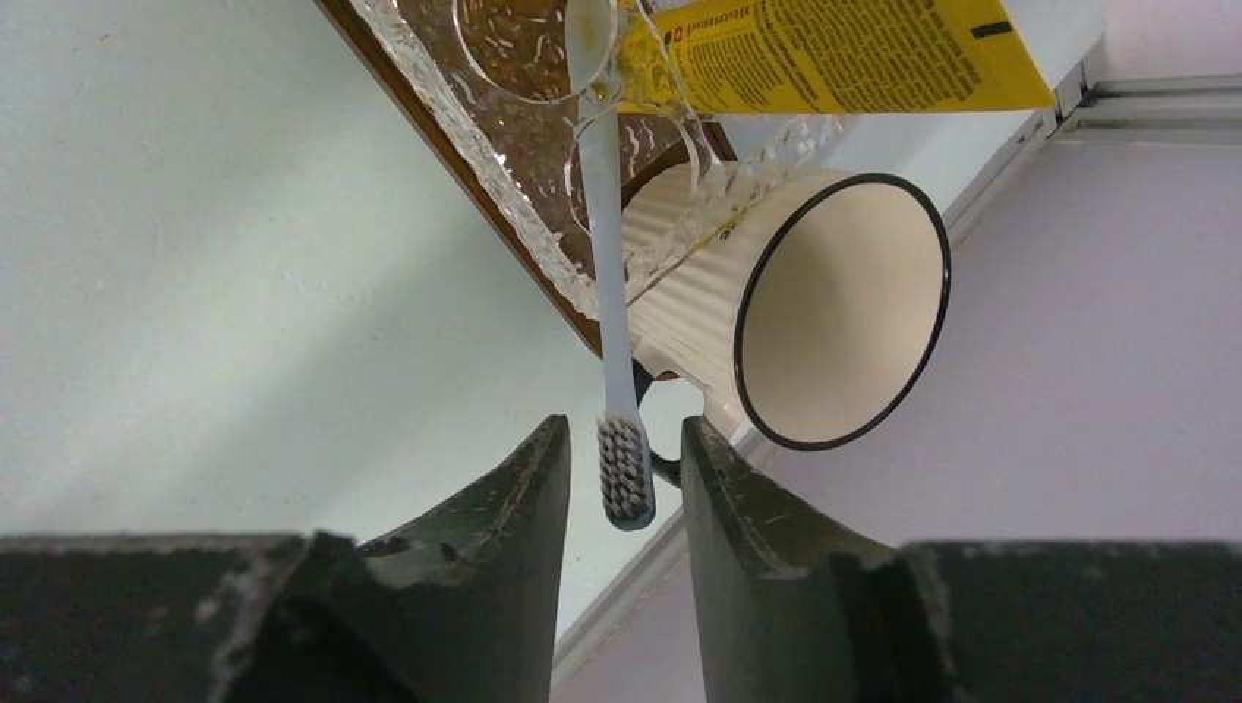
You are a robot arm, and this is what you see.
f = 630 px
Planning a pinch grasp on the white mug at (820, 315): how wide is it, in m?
I'd put it at 0.092 meters.
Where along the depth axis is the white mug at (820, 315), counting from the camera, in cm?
21.5 centimeters, roughly.
